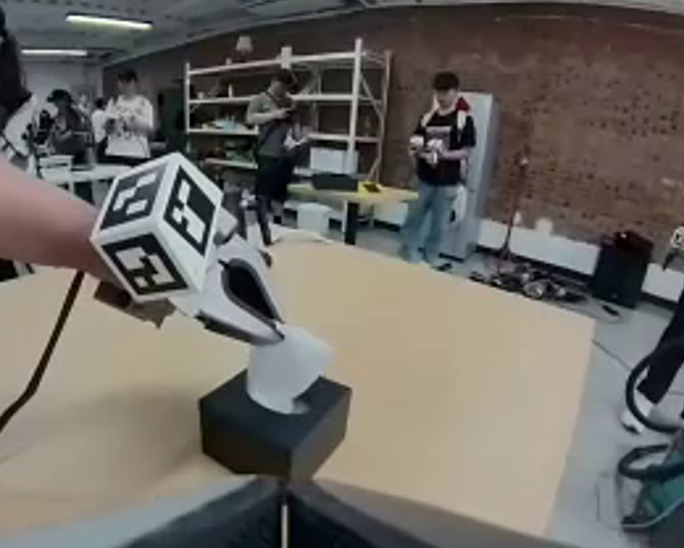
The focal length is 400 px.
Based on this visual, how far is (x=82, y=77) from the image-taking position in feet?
16.028

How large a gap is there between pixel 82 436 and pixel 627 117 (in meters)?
4.170

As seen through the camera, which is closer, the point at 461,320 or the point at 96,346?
the point at 96,346

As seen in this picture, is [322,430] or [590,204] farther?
[590,204]

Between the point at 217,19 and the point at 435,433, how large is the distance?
20.072 ft

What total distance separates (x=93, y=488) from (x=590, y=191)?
13.391ft

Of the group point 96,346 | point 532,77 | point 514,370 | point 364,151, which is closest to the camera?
point 96,346

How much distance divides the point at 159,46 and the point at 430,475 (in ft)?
21.340

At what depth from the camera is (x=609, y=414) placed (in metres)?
1.707

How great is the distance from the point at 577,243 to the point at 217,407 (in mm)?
3979

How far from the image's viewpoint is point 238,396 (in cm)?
37.3

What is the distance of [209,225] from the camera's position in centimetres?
28.5

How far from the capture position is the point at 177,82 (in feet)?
17.201

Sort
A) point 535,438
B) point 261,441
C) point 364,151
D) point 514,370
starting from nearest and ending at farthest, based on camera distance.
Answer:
point 261,441 < point 535,438 < point 514,370 < point 364,151

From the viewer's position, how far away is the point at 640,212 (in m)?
3.176

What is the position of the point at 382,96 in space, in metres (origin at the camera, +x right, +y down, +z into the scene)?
(0.473, -1.932, 4.167)

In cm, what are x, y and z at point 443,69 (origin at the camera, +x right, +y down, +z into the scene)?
(105.9, -205.3, 379.1)

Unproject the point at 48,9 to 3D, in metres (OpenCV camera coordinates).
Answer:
(-3.638, -3.473, 3.724)

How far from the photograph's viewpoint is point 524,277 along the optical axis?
302.3 cm

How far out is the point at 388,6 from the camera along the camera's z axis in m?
3.853

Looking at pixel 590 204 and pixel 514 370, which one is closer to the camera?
pixel 514 370

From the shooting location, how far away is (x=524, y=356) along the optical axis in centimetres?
65.2

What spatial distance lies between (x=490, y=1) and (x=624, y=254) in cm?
246.8
